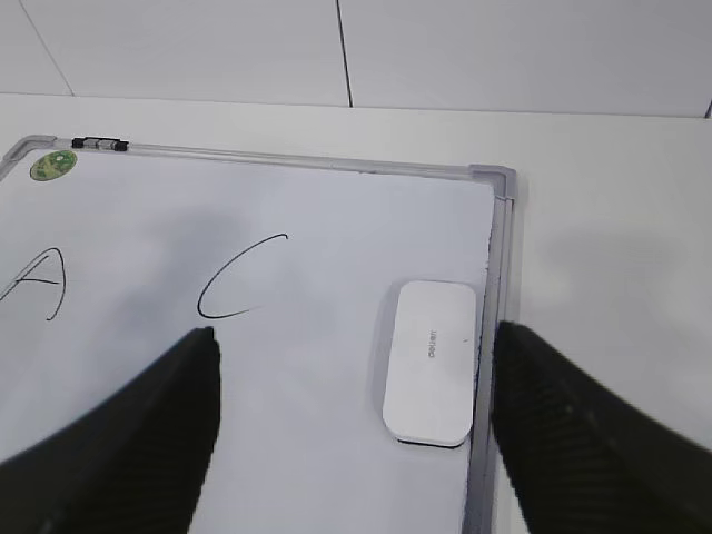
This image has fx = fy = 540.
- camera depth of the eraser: 41.4 cm
